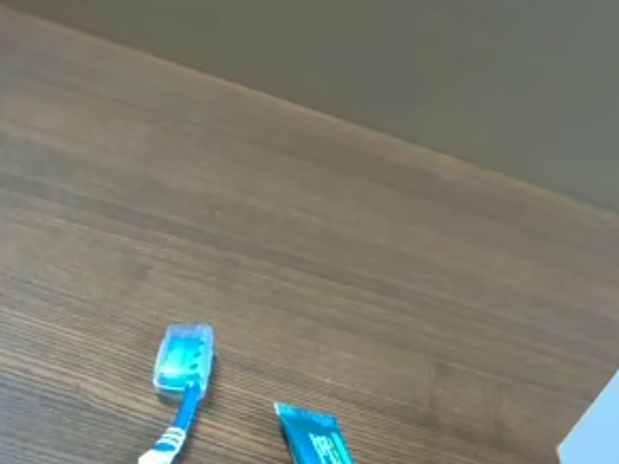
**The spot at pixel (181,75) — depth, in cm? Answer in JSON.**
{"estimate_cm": 57.7}

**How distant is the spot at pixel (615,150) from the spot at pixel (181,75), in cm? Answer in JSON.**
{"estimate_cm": 37.1}

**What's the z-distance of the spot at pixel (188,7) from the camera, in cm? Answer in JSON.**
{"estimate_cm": 56.8}

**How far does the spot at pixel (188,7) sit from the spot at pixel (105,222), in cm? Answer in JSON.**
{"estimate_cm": 25.6}

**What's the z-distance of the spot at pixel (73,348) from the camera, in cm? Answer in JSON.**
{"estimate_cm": 30.9}

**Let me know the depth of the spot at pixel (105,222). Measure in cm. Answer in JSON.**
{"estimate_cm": 38.9}

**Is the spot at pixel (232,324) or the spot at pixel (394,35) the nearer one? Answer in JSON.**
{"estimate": "spot at pixel (232,324)"}

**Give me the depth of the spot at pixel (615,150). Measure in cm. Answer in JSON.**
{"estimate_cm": 58.7}

